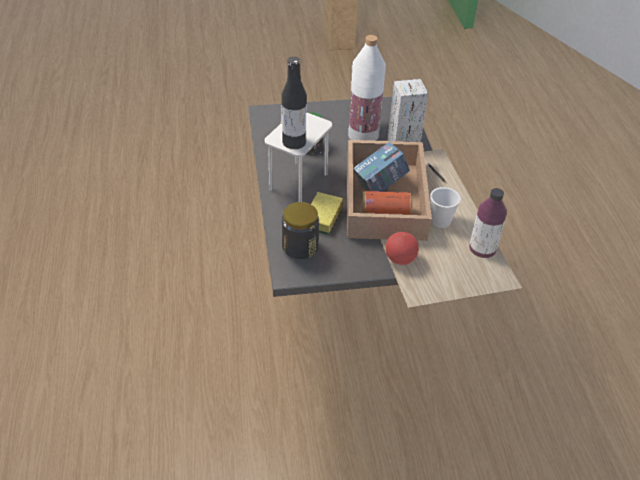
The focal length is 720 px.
the depth at point (314, 239)? Answer in centimetres.
=> 170
What is the depth value of the can at (387, 203)? Answer in centimetres.
=> 178
Measure point (139, 7) to the cup at (443, 206), straight line. Answer in centimetres.
=> 340
Find the depth of the bottle at (294, 107). Answer in centimetres.
=> 167
How far is the bottle at (294, 107) to the can at (387, 203)? Answer in centimetres.
=> 33
Estimate how far from the lens the cup at (443, 206) is. Answer in centimetres.
=> 175
In terms of depth, which comes first from the camera: point (354, 383) or the box at (407, 111)?
=> box at (407, 111)
I need to know if point (421, 223) is closer than 100 centimetres to the camera. Yes or no?
=> no
